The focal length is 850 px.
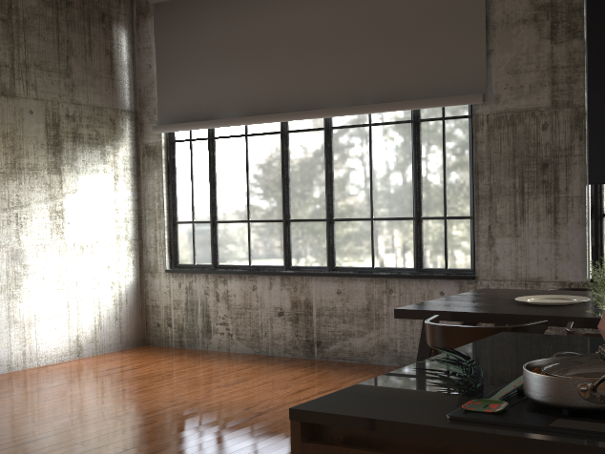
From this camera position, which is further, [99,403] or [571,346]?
[99,403]

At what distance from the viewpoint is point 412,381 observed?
2.05 m

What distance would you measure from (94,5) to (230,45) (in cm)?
180

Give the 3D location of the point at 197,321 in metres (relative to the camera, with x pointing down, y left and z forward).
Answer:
(1.19, 1.32, 10.68)

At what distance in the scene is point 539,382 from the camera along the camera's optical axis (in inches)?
66.5

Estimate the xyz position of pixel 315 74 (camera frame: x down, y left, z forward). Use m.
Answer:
(-1.70, -0.15, 9.53)

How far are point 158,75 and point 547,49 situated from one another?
5045 millimetres

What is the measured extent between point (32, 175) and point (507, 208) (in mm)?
5308

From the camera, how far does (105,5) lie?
35.2 ft

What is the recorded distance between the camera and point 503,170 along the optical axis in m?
8.32

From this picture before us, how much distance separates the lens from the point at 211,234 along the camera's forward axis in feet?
34.8

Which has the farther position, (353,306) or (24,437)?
(353,306)

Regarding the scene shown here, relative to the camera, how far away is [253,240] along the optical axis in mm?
10263

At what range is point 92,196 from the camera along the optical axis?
10499mm

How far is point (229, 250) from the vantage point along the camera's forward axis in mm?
10481

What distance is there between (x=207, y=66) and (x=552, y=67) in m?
4.31

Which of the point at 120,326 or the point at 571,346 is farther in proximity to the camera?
the point at 120,326

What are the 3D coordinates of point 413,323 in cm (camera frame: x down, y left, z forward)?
(103, -118, 893)

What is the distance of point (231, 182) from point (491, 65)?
361 cm

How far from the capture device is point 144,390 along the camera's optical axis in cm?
826

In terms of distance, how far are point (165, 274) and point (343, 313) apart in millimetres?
2703

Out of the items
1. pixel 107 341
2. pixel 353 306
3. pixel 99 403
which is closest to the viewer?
pixel 99 403

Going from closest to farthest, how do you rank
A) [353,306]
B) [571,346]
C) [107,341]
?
[571,346] < [353,306] < [107,341]
